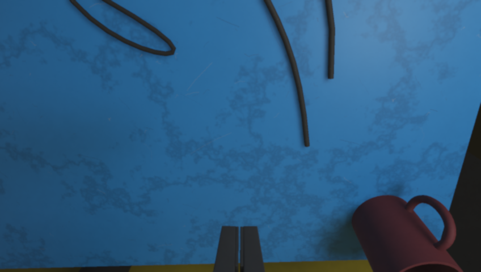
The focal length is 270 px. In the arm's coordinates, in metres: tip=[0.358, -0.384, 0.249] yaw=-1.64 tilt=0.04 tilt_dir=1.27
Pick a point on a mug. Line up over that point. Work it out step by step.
Mug: pixel (403, 236)
Spot straight below the gripper: (247, 114)
Error right in the image: about 0.181 m
Error up in the image: about -0.116 m
Image right, in the arm's axes = (cos(yaw), sin(yaw)) = (cos(-1.64), sin(-1.64)) = (-0.069, -0.998)
Image up, in the arm's axes = (-sin(yaw), cos(yaw)) = (0.998, -0.069)
Move = error right * image right + error up * image up = 0.181 * (-0.069, -0.998) + (-0.116) * (0.998, -0.069) = (-0.128, -0.173) m
Target = tip + move = (0.358, -0.384) + (-0.128, -0.173) = (0.230, -0.557) m
Length of the move = sqrt((-0.128)^2 + (-0.173)^2) = 0.215 m
Lined up before moving (within 0.02 m)? 0.215 >= 0.02, so no
